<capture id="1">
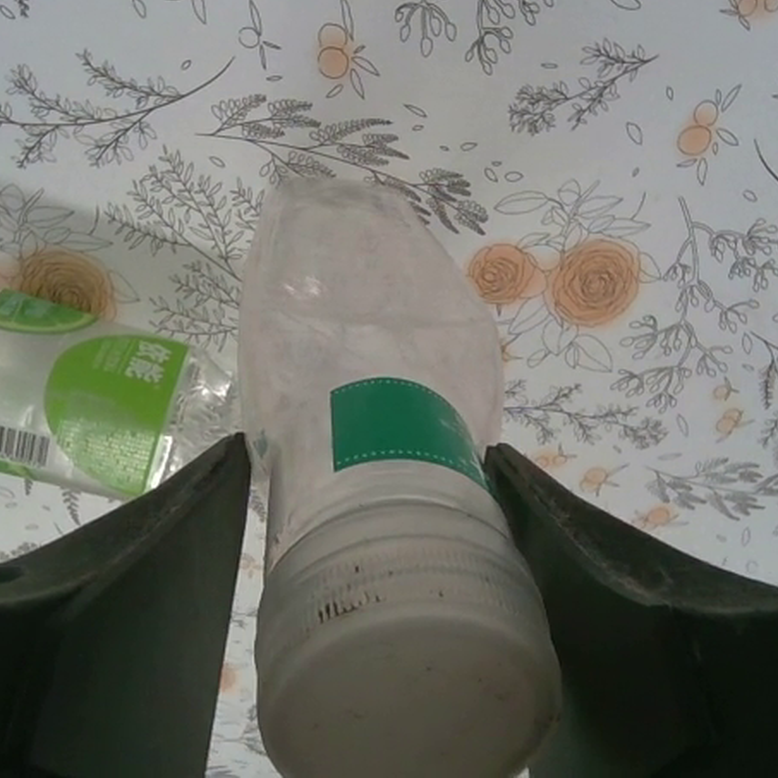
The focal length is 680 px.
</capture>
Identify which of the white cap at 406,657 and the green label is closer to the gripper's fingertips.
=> The green label.
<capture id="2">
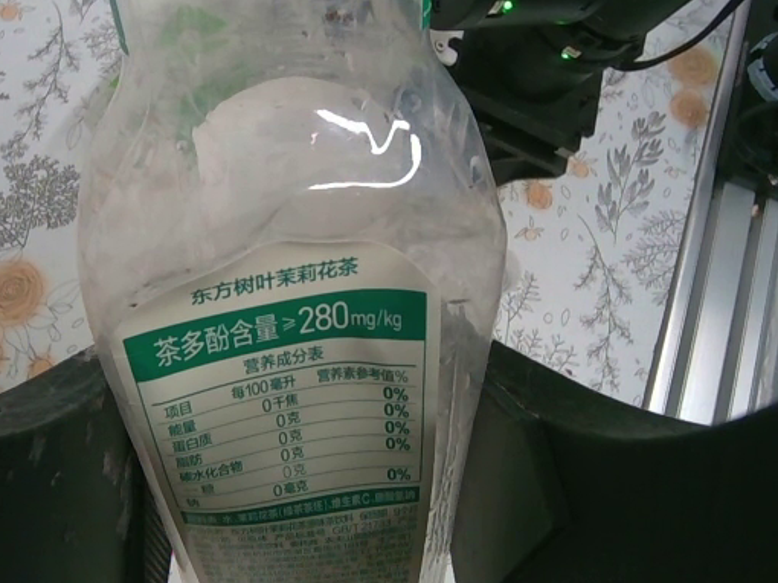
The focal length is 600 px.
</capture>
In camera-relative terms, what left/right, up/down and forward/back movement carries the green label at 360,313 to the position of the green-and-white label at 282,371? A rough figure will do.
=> 1 cm to the left, 1 cm down, 0 cm forward.
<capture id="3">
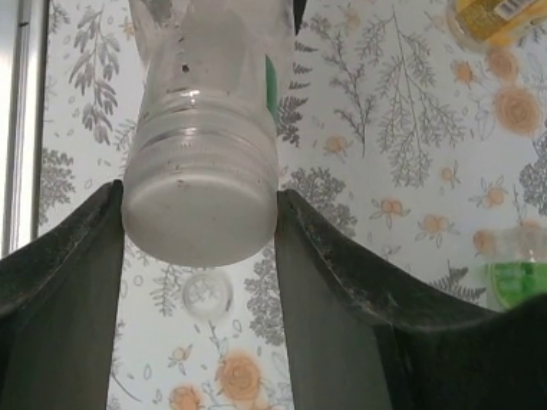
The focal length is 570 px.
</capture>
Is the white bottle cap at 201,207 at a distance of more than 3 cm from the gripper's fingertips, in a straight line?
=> No.
